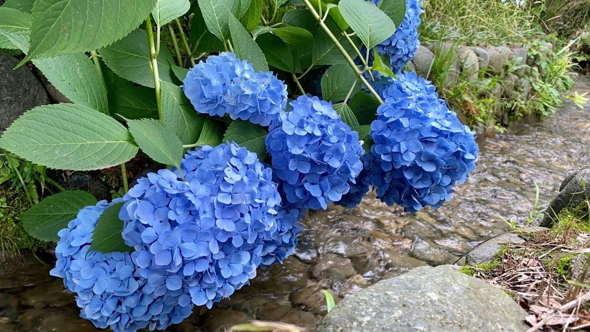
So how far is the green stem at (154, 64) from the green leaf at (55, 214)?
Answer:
0.247 meters
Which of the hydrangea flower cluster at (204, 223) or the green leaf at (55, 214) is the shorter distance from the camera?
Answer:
The hydrangea flower cluster
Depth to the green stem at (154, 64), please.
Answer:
0.666 meters
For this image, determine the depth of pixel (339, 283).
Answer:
0.842 meters
